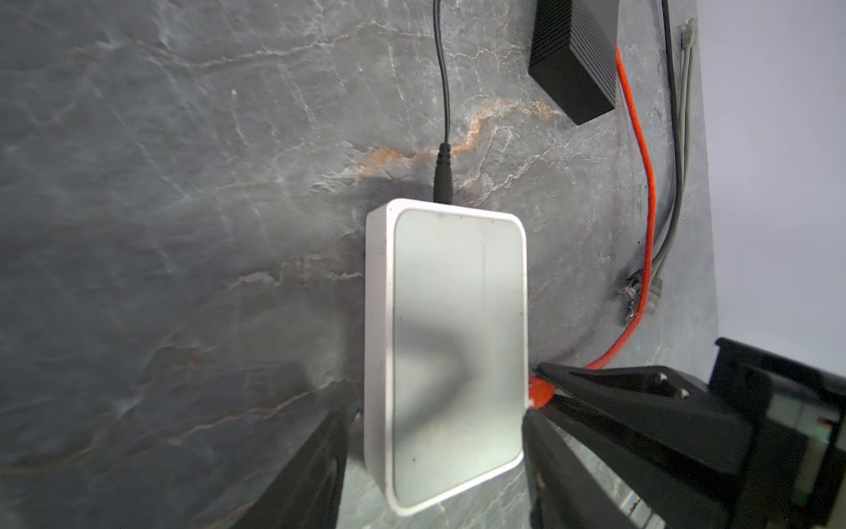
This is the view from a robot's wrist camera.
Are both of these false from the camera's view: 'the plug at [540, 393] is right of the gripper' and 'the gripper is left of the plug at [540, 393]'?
No
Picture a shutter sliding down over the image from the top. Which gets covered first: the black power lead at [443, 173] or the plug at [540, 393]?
The black power lead
